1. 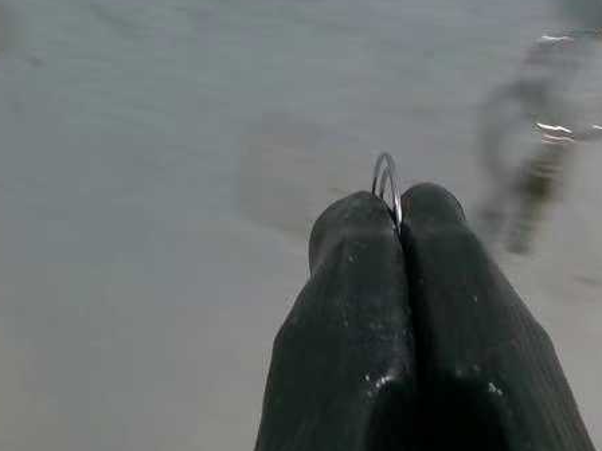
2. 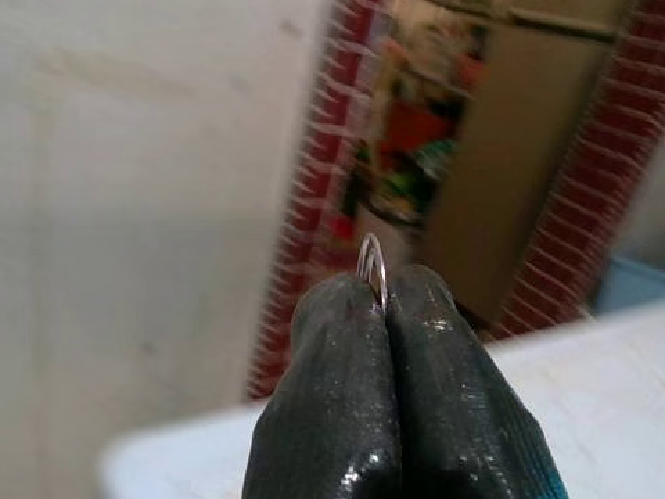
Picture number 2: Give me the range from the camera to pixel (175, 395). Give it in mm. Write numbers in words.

Eight hundred forty-three millimetres

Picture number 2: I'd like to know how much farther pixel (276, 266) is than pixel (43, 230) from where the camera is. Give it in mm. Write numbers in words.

One hundred eighty-five millimetres

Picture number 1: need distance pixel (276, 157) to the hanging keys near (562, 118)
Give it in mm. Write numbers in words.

One hundred twenty-two millimetres

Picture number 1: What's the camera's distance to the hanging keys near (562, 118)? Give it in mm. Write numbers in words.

Two hundred two millimetres

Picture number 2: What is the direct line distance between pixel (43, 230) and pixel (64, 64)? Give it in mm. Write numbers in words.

One hundred eighty-one millimetres

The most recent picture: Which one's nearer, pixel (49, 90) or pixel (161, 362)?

Pixel (49, 90)

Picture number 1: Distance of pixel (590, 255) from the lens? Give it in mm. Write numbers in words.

Two hundred nineteen millimetres

